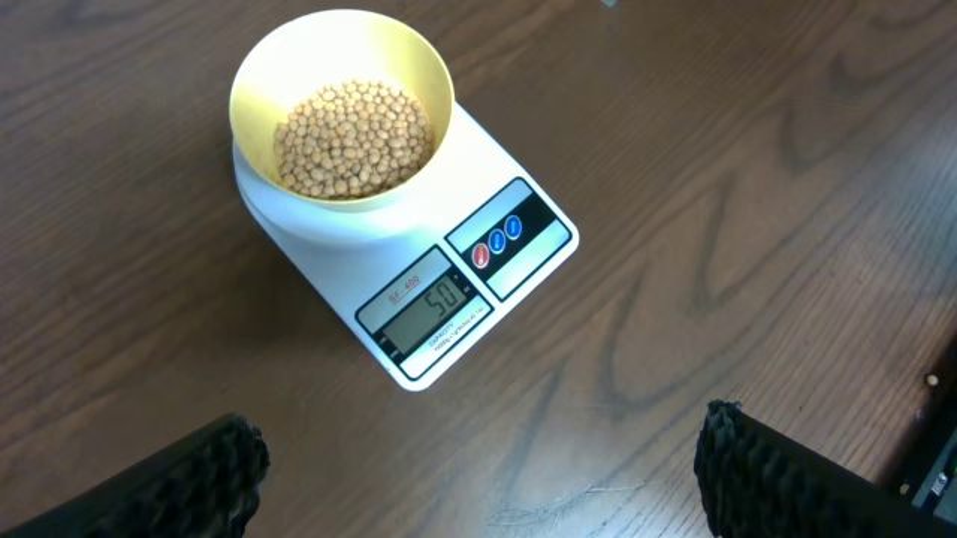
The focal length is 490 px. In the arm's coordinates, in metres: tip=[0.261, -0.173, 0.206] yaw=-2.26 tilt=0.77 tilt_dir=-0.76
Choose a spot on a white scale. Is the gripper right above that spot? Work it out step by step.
White scale: pixel (501, 168)
Spot straight below the gripper: (453, 431)
Gap right in the image ≈ 0.027 m
Gap up in the image ≈ 0.169 m
Image right, in the arm's axes = (cos(yaw), sin(yaw)) = (cos(-2.26), sin(-2.26)) = (-0.636, -0.772)
Image up, in the arm's axes = (-sin(yaw), cos(yaw)) = (0.772, -0.636)
Move = gap right * image right + gap up * image up = 0.027 * (-0.636, -0.772) + 0.169 * (0.772, -0.636) = (0.113, -0.128) m
Goal = tip + move = (0.261, -0.173) + (0.113, -0.128) = (0.374, -0.301) m
Length of the move = sqrt(0.113^2 + (-0.128)^2) = 0.171 m
Lined up (within 0.02 m)? 0.171 >= 0.02, so no
